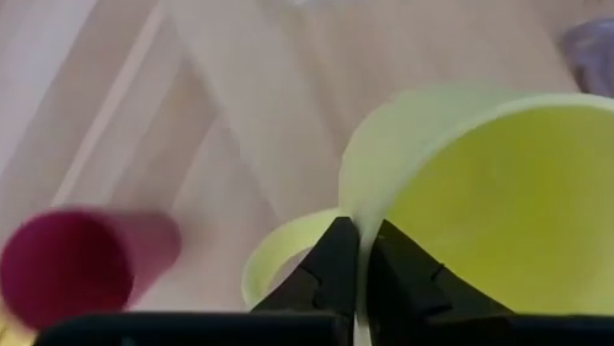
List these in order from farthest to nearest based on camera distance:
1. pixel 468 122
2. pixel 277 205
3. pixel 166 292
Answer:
pixel 166 292 → pixel 277 205 → pixel 468 122

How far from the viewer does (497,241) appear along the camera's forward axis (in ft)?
0.475

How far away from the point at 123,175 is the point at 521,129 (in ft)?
1.095

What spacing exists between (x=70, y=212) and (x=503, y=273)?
0.759 ft

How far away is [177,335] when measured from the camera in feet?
0.115

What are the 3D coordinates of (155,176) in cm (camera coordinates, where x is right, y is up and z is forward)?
(-13.6, -0.3, 36.5)

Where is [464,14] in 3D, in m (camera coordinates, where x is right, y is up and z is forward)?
(0.094, 0.095, 0.231)

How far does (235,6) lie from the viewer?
22.6 centimetres

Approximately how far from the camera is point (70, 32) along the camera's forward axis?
1.197ft

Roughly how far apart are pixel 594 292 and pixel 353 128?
13.9cm

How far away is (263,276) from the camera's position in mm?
150

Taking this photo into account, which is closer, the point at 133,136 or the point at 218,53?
the point at 218,53

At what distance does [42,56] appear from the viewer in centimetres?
36.3

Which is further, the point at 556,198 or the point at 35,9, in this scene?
the point at 35,9

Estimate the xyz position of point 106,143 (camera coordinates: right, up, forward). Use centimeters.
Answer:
(-18.0, 2.7, 36.4)

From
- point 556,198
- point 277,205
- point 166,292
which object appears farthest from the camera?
point 166,292

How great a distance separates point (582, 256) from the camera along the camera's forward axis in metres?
0.121

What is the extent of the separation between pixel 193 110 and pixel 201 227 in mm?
107

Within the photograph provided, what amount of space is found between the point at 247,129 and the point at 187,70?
0.180 meters

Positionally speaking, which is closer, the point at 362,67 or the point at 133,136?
the point at 362,67

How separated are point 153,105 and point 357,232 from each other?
0.322m

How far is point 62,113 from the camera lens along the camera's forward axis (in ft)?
1.189

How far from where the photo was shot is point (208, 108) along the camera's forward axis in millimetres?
369
